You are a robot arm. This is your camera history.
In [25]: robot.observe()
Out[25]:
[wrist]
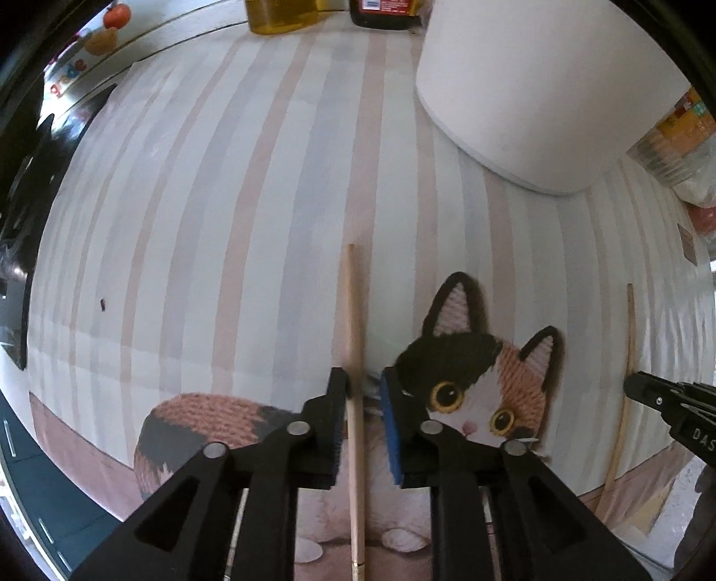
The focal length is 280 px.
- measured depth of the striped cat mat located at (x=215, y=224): 125 mm
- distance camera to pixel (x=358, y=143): 133 mm
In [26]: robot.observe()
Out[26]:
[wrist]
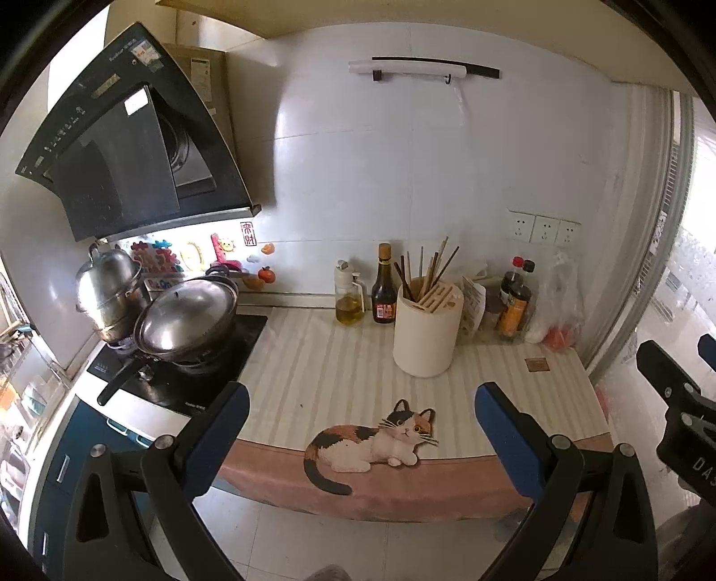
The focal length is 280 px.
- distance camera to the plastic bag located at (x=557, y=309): 610 mm
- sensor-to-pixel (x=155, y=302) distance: 626 mm
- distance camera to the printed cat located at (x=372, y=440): 510 mm
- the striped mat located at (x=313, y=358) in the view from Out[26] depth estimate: 696 mm
